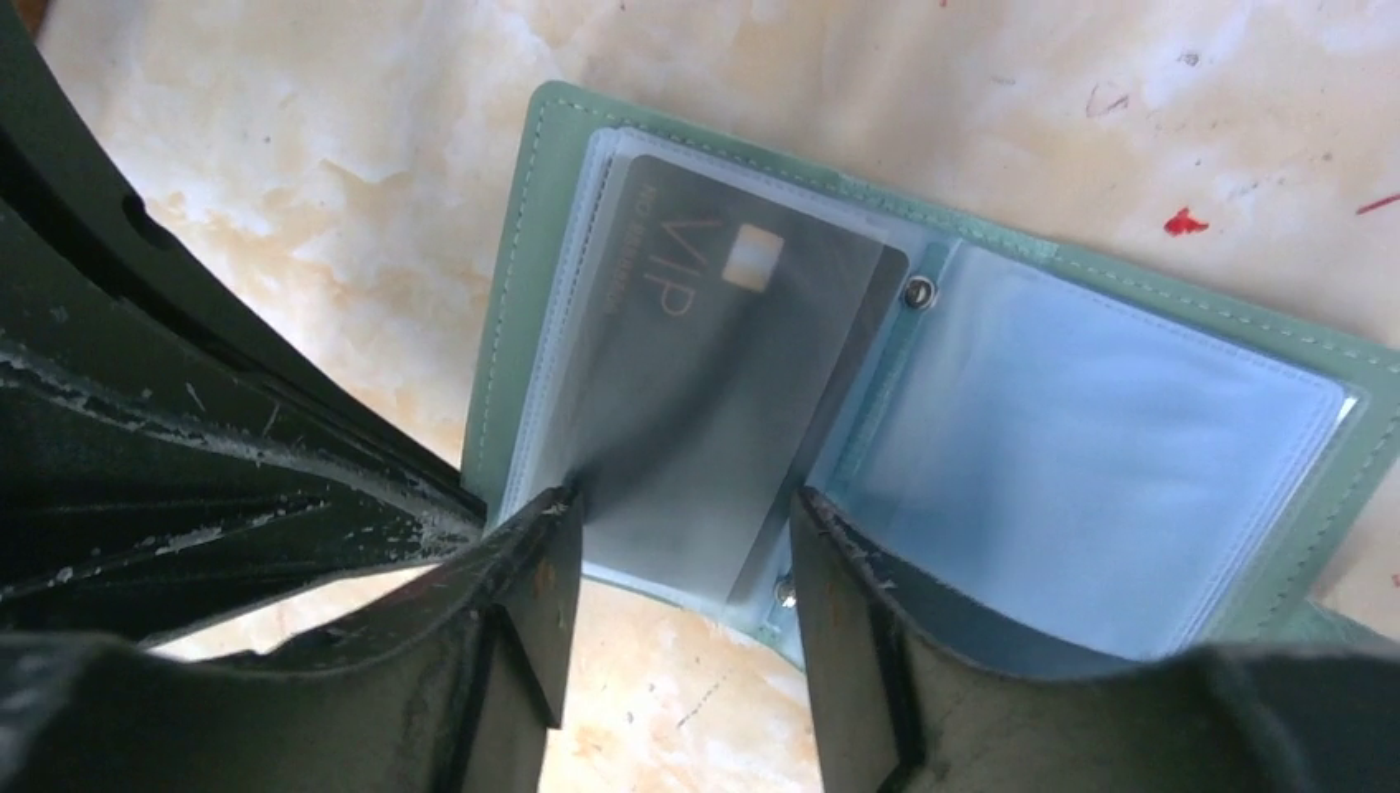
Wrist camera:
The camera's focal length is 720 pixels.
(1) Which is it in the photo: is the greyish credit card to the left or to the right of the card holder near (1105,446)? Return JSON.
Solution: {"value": "left"}
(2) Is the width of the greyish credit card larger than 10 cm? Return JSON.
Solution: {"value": false}
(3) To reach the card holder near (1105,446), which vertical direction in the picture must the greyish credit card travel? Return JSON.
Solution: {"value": "down"}
